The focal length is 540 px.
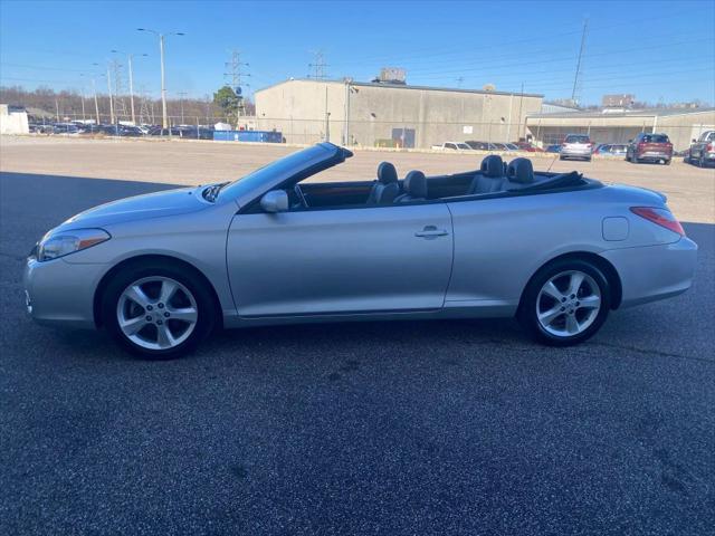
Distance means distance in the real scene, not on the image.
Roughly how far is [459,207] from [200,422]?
7.15ft

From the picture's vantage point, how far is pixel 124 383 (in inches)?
134

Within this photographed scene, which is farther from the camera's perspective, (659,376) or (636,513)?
(659,376)

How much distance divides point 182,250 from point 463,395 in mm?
2006

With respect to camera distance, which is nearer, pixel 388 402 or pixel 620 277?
pixel 388 402

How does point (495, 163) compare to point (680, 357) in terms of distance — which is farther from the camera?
point (495, 163)

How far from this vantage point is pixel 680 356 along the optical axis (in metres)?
3.93

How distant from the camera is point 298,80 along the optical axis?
5856 centimetres

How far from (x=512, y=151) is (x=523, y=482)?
1605 inches

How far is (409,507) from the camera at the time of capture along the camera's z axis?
234cm

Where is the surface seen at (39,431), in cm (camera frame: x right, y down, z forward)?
(-168, 87, 286)

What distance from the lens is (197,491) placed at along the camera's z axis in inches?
95.3

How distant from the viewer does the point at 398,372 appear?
3.61 meters

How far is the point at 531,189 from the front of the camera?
13.1ft

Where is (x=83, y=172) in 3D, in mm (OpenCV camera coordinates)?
(-8734, -3042, 17188)

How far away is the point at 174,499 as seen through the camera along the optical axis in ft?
7.77

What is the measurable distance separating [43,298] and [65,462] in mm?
1348

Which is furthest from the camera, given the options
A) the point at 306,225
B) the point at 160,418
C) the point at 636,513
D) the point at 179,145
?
the point at 179,145

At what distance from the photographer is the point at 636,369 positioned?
12.2 feet

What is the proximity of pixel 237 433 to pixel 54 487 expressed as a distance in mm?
857

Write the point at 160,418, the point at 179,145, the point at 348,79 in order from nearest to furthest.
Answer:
1. the point at 160,418
2. the point at 179,145
3. the point at 348,79

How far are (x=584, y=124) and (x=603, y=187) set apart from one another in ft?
187

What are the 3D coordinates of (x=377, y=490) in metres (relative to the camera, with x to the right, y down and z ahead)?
(0.09, 1.01, 2.44)
